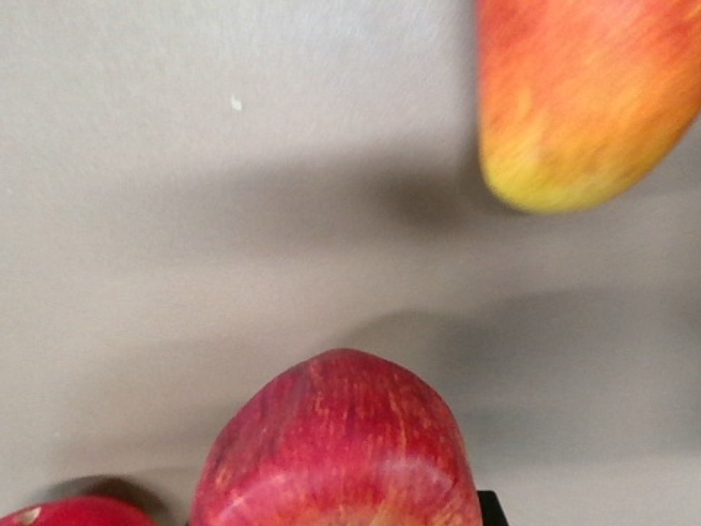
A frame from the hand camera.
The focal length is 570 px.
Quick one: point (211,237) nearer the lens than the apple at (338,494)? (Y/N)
N
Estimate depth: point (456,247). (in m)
0.188 metres or so.
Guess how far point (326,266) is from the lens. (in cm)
Roughly 19.4 centimetres.
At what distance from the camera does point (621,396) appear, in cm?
Close to 20.1 centimetres.
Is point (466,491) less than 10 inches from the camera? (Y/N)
Y
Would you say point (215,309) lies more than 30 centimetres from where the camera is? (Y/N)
N
